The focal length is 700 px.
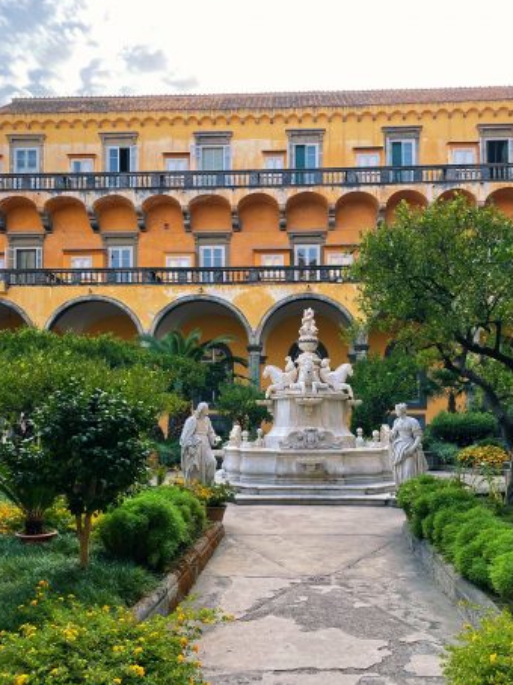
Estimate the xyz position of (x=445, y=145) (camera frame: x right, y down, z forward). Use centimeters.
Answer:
(871, -903, 3242)

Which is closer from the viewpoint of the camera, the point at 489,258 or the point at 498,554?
the point at 498,554

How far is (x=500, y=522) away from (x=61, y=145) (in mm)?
31511

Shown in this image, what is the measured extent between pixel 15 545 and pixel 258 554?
296 centimetres

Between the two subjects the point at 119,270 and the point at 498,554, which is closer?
the point at 498,554

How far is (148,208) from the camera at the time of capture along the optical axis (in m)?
32.8

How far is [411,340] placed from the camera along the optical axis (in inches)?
445

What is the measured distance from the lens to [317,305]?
1120 inches

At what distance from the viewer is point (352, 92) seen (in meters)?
35.4

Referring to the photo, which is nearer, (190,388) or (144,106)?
(190,388)

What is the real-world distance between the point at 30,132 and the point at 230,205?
10.4m

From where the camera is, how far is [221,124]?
33660mm

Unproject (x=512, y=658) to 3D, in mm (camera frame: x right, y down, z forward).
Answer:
(1366, 1687, 3608)

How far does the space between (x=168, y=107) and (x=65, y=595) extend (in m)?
31.7

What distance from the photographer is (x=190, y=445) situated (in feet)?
40.2

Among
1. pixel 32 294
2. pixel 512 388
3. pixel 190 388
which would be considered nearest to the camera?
pixel 512 388

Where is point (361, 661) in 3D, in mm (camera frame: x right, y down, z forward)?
(753, 2292, 4883)

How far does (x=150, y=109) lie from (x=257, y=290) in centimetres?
1183

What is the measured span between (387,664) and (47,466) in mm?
3205

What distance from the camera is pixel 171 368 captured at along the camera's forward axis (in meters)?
22.5

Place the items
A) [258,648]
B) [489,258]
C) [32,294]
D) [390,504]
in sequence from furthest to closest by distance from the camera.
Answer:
[32,294], [390,504], [489,258], [258,648]

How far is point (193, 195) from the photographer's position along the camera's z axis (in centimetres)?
3182

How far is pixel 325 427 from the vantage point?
1552 cm
